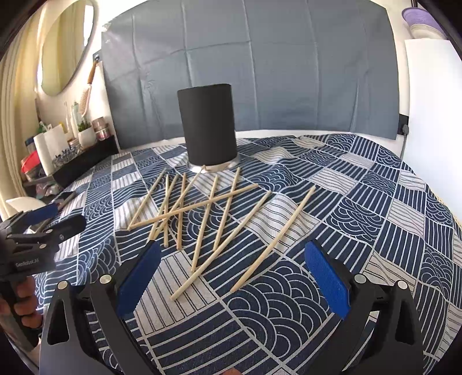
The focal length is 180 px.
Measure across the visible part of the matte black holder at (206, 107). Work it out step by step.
Real size ≈ 9.9 cm
Edge pixels: (183, 129), (234, 122)
Size in pixels = sqrt((234 - 183)^2 + (129 - 122)^2) = 51 px
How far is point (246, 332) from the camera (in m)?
0.102
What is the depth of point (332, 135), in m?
0.429
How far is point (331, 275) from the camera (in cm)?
7.1
